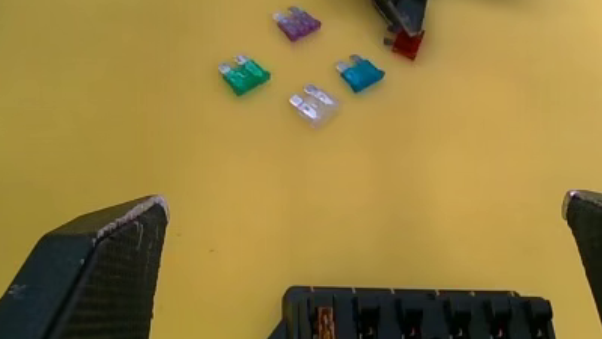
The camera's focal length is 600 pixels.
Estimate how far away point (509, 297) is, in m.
0.204
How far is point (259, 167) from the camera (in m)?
0.239
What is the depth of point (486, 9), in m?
0.316
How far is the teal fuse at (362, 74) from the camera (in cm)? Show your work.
True size ~ 1.8 cm
Endpoints: (349, 59), (372, 87)
Size in pixels = sqrt((372 - 349)**2 + (87 - 59)**2) = 36 px
Distance = focal length * true size / size in pixels = 600 * 1.8 / 36 = 30.0 cm
